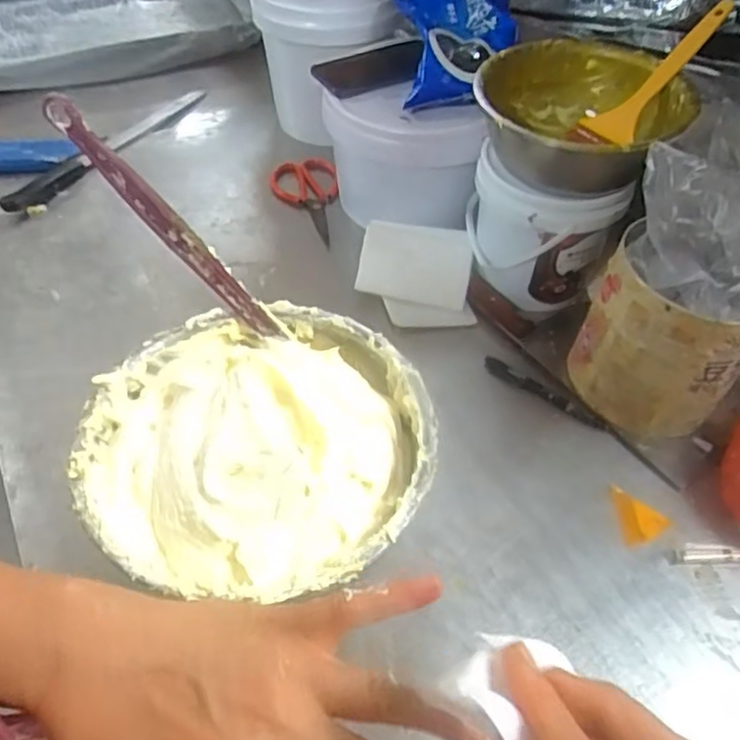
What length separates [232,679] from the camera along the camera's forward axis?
0.838ft

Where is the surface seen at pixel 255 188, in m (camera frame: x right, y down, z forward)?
(-0.161, -0.254, 0.923)

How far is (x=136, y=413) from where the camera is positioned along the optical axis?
1.813 feet

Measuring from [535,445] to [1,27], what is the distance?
133.5cm

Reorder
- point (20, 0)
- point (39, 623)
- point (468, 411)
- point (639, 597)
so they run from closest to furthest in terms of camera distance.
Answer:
point (39, 623) → point (639, 597) → point (468, 411) → point (20, 0)

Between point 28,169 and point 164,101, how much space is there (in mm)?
282

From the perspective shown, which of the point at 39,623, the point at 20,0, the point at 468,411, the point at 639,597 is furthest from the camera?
the point at 20,0

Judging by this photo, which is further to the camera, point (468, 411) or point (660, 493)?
point (468, 411)

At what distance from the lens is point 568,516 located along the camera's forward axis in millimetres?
599

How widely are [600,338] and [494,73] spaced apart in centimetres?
29.8

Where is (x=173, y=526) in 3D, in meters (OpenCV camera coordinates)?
(-0.140, 0.111, 0.467)

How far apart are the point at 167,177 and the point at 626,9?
2.065 feet

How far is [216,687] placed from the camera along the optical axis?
253 millimetres

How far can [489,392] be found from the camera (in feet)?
2.275

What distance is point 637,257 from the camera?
549mm

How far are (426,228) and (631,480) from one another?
14.90 inches

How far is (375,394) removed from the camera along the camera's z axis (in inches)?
22.50

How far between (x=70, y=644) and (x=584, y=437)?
20.19 inches

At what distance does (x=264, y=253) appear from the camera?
2.747ft

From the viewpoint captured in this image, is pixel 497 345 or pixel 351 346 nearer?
pixel 351 346

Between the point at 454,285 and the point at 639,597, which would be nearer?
the point at 639,597

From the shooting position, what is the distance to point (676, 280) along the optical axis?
0.508m

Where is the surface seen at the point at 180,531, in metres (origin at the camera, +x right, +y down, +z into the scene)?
(-0.134, 0.114, 0.465)
